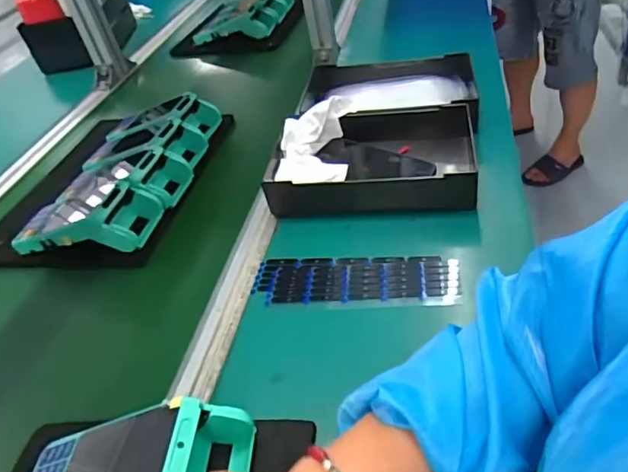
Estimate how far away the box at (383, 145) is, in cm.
73.5
